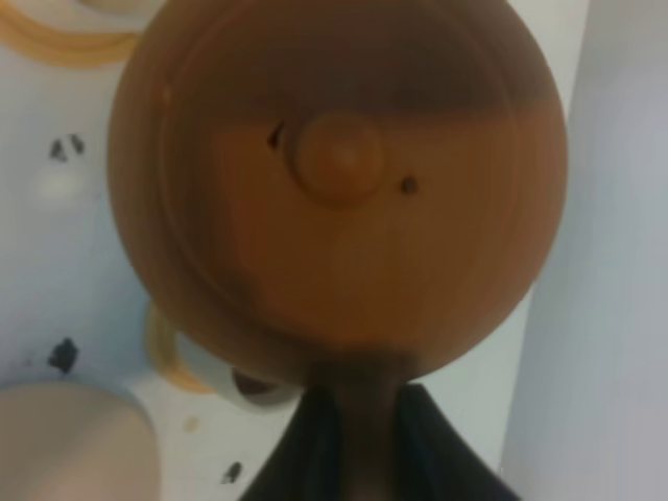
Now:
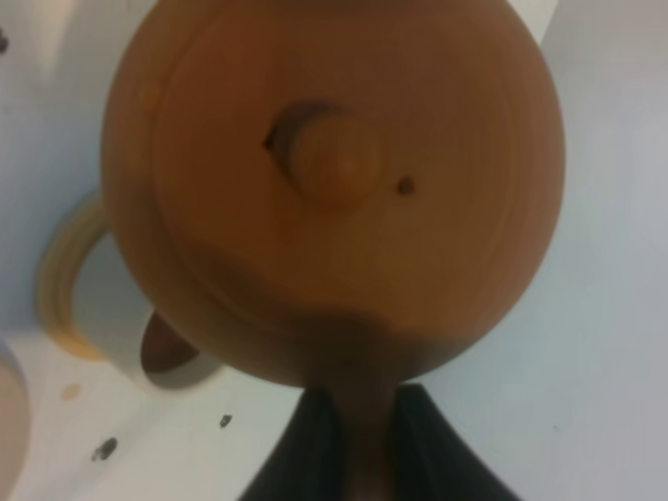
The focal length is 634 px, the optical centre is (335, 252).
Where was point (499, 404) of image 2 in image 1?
[619, 387]
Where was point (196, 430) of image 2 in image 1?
hidden
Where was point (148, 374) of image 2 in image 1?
[246, 395]
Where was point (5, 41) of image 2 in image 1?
[82, 143]
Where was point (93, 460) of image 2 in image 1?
[223, 484]
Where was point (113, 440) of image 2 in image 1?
[237, 465]
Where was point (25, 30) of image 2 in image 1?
[95, 131]
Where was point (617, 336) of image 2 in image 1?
out of view
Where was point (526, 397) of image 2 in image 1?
[646, 375]
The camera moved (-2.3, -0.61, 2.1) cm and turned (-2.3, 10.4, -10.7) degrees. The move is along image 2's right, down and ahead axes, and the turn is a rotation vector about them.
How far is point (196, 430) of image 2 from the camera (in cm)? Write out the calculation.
Match in image 1: hidden, so can't triangulate
Depth ≈ 30.2 cm
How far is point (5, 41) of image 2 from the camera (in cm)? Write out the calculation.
Match in image 1: (82, 143)
Lens distortion: small
Without the rotation = (82, 143) rotated by (2.3, -10.4, 10.7) degrees = (-35, 44)
Disparity in x = -35 − 5 = -40 px
Pixels from centre = -35 − 335 = -370 px
Depth = (focal length × move right − pixels from centre × move ahead) / disparity = (634 × (-2.3) − (-370) × 2.1) / (-40) = (-1458.2 − (-777)) / (-40) = -681.2 / (-40) = 17.0 cm
